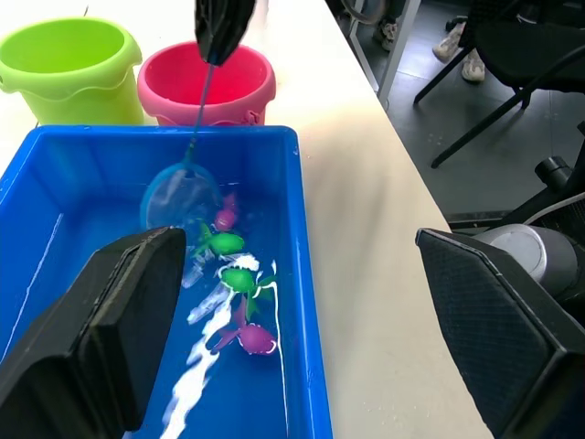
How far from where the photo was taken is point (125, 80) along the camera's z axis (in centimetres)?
29.8

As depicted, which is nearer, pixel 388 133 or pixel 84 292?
pixel 84 292

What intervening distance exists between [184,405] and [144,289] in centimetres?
16.6

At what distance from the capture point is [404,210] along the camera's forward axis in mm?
338

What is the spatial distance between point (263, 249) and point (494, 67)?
0.95 metres

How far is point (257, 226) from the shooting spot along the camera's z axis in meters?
0.28

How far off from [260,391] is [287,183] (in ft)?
0.41

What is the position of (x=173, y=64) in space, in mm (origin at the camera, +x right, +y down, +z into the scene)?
(-103, -133, 303)

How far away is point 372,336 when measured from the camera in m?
0.25

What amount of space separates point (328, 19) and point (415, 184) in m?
0.39

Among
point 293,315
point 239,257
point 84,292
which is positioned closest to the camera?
point 84,292

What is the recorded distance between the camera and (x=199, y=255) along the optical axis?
0.831 feet

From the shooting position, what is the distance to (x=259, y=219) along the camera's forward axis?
284 millimetres

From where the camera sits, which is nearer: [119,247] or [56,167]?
[119,247]

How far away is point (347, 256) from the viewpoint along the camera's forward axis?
300 mm

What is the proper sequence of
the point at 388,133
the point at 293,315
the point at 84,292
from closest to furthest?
the point at 84,292, the point at 293,315, the point at 388,133

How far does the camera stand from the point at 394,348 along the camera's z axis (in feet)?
0.82

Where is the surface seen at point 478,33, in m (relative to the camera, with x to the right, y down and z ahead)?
(0.523, -0.532, 1.007)

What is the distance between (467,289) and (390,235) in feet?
0.81

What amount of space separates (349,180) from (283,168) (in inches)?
4.96

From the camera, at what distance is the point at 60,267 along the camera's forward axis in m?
0.25

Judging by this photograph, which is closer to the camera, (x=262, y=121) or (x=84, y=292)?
(x=84, y=292)

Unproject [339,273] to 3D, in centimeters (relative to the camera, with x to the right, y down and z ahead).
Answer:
(3.6, 4.1, 28.7)
